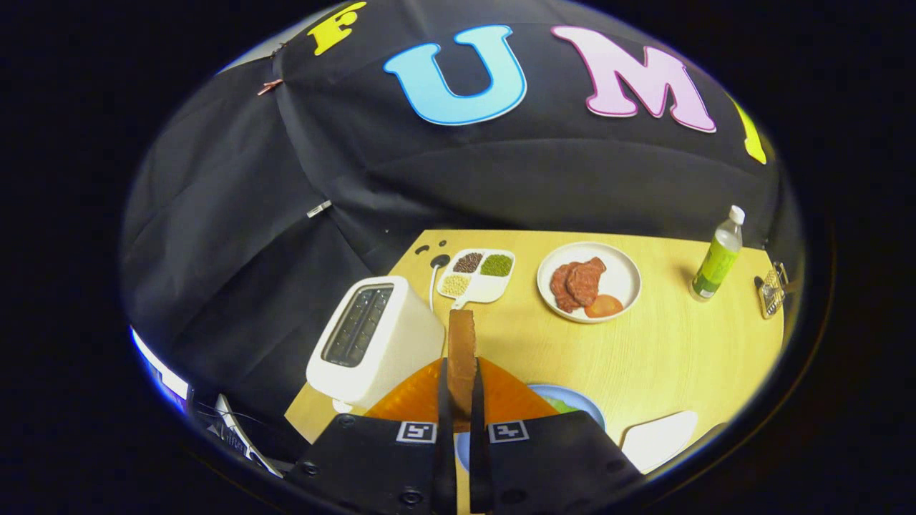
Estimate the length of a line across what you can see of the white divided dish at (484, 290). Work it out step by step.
Real span ≈ 15.7 cm
Edges: (439, 278), (509, 278)
Span in pixels = 509 − 439 = 70 px
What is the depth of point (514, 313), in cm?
42.1
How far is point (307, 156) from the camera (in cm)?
64.7
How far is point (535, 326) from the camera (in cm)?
38.6
